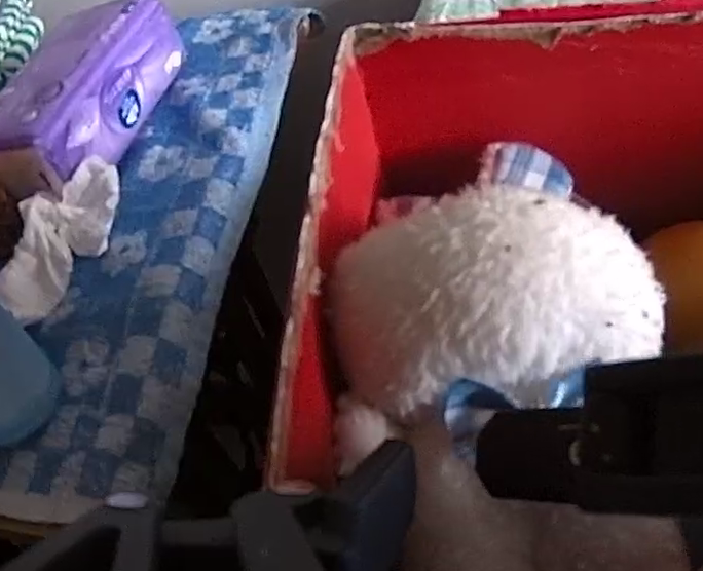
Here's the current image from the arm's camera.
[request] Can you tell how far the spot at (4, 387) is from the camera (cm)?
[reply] Depth: 34.6 cm.
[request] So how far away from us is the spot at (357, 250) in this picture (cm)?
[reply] Its depth is about 17.8 cm.
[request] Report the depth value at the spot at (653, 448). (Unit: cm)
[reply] Roughly 8.4 cm from the viewpoint.
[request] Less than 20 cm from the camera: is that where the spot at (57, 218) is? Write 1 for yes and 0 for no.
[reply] 0
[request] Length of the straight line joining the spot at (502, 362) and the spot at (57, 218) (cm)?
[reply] Just about 33.3 cm.
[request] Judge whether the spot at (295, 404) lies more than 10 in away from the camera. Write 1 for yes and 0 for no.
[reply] 0
